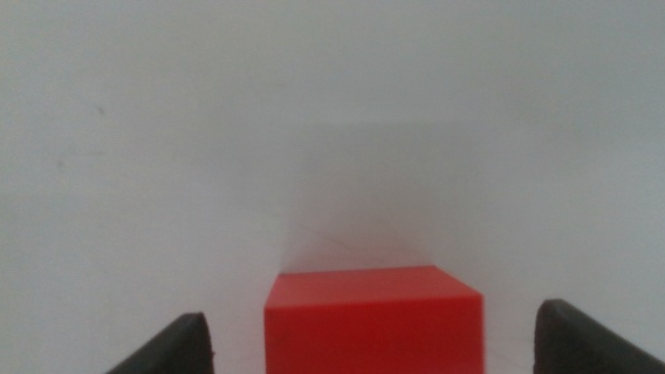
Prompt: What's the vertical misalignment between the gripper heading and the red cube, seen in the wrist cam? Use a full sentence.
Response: In the gripper's own frame, the red cube's up/down displacement from the approach line is 0.003m up.

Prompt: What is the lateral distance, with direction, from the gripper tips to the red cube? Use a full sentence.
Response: Measured left/right from the fingertips, the red cube sits 0.002m to the left.

